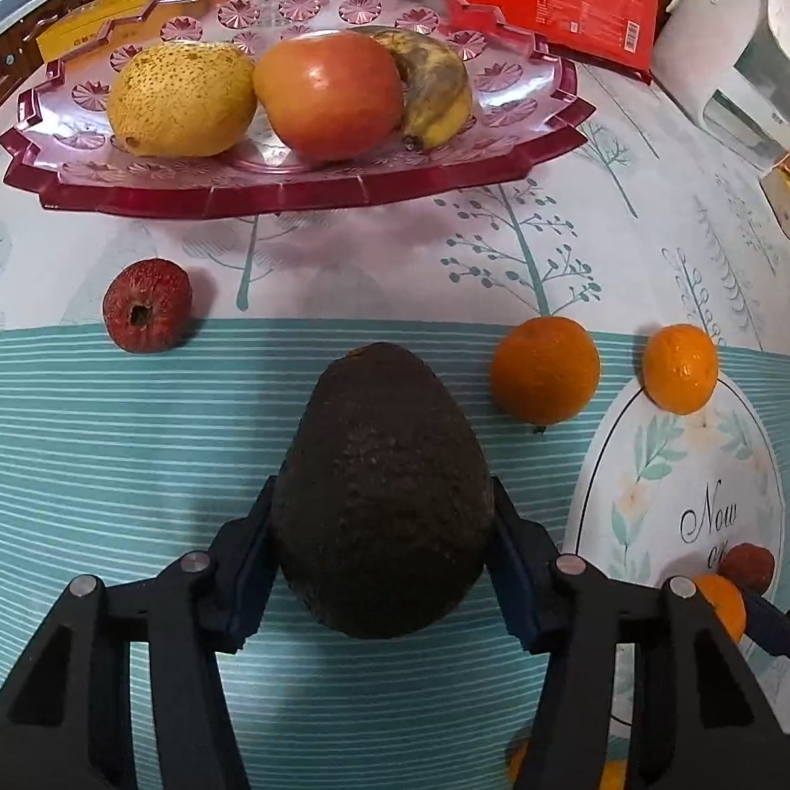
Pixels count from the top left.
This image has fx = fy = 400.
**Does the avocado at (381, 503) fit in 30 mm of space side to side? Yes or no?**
no

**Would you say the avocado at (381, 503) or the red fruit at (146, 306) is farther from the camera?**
the red fruit

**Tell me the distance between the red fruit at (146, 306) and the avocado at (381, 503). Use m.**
roughly 0.100 m

